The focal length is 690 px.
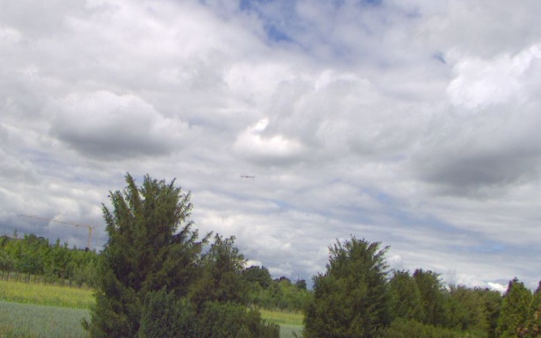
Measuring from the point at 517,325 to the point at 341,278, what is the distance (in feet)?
37.3

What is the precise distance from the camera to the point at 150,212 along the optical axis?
61.3 feet

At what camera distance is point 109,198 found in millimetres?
19546

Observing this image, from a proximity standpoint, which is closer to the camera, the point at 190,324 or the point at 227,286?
the point at 190,324

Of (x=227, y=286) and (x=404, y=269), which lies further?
(x=404, y=269)

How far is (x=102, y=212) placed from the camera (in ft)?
62.7

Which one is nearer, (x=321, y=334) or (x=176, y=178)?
(x=176, y=178)

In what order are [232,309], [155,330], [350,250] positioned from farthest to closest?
[350,250] > [232,309] > [155,330]

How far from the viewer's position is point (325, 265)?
34.2 meters

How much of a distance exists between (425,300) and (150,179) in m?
27.2

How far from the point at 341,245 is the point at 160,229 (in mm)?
15647

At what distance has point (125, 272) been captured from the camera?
18.5 metres

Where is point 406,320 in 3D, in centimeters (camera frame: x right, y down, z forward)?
(672, 720, 3467)

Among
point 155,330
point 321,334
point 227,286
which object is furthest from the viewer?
point 321,334

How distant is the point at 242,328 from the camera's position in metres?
18.7

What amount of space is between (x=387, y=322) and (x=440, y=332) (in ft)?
22.3

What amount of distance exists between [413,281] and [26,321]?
24.5 meters

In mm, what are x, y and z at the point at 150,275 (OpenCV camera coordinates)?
(-3165, 2673, 17864)

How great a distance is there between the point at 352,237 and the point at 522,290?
13.3 metres

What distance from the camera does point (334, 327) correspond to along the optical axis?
29.9 meters

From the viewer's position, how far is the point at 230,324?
1856 centimetres

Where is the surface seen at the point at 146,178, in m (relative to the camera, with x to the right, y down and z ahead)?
(-3.50, 0.23, 19.29)

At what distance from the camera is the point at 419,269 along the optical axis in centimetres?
4335
